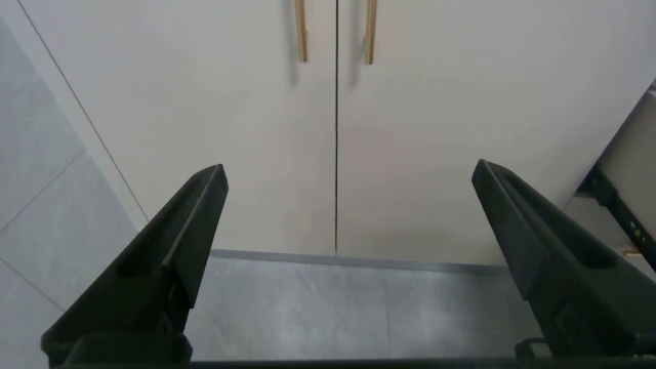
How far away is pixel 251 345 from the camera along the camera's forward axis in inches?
26.05

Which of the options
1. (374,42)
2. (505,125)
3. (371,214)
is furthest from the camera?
(371,214)

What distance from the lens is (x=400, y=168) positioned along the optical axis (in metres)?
0.513

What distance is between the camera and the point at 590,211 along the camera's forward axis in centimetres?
53.8

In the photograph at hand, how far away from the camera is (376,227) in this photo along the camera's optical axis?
2.005 ft

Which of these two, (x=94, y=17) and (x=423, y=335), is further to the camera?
(x=423, y=335)

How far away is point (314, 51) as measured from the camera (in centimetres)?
40.1

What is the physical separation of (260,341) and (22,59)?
600 millimetres

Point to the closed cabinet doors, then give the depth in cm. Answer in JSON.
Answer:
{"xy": [335, 122], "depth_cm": 46.9}

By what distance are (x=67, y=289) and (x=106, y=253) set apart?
88 millimetres

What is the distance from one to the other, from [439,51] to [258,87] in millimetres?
231

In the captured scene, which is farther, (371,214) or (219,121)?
(371,214)

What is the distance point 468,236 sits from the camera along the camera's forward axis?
1.999 feet

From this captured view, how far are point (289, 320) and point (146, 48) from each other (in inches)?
21.93

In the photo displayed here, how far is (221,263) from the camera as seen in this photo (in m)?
0.787

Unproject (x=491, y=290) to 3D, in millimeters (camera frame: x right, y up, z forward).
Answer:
(377, -229, 734)

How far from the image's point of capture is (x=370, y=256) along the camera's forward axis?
0.679m

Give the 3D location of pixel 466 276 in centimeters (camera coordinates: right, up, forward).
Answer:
(33.2, -20.3, 75.9)
